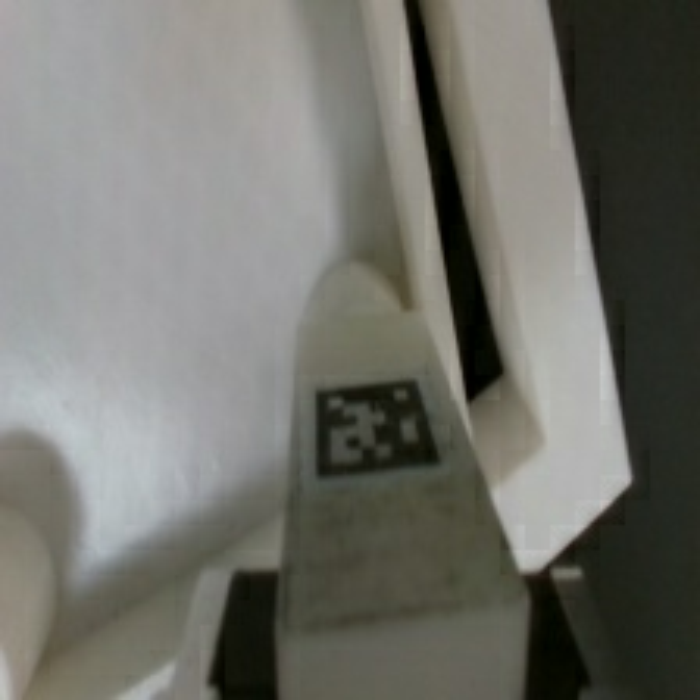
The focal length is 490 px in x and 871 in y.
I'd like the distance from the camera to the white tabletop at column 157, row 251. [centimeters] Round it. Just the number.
13

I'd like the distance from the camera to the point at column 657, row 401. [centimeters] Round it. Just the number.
16

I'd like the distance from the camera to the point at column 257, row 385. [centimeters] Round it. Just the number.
14

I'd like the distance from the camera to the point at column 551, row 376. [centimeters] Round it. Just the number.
13

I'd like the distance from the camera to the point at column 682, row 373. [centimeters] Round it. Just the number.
16

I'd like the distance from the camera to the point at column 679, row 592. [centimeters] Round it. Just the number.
18

